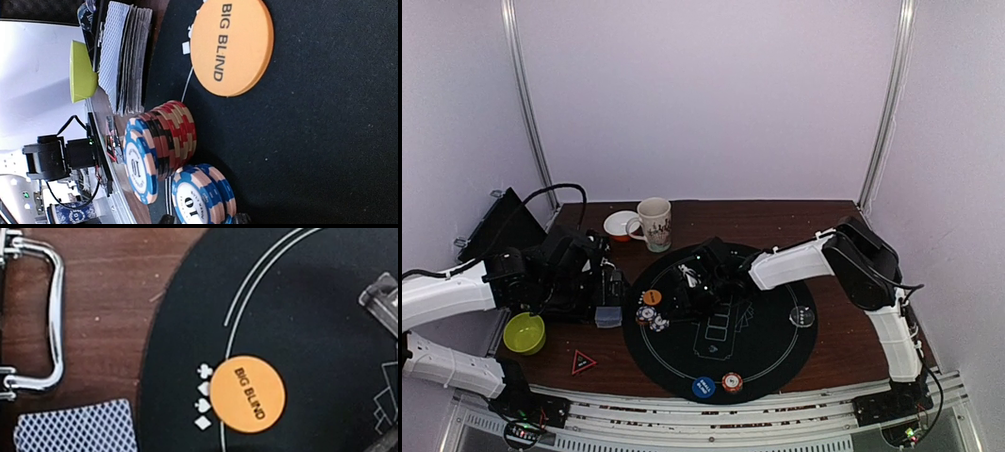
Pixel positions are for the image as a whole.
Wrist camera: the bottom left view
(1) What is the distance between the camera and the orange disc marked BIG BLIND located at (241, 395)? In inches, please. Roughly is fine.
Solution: That's 10 in.
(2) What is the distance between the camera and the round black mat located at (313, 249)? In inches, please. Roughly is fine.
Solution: That's 12 in.
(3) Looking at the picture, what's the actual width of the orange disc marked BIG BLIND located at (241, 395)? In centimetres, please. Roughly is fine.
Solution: I'd estimate 5 cm.
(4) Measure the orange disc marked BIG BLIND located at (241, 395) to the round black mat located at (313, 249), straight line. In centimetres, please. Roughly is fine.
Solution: Somewhere around 14 cm.
